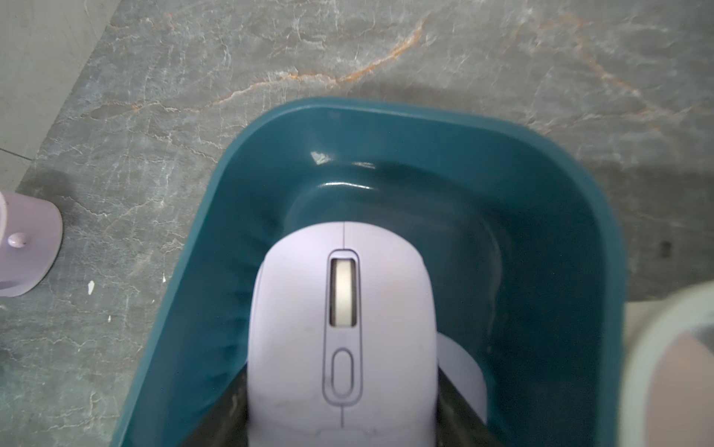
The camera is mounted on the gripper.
> How should I move — left/right, up/down — so the gripper aims at the lavender mouse near (342, 328)?
left: 0.1 cm, up: 3.3 cm
> What's the camera's distance to the lavender mouse near (342, 328)?
6.9 cm
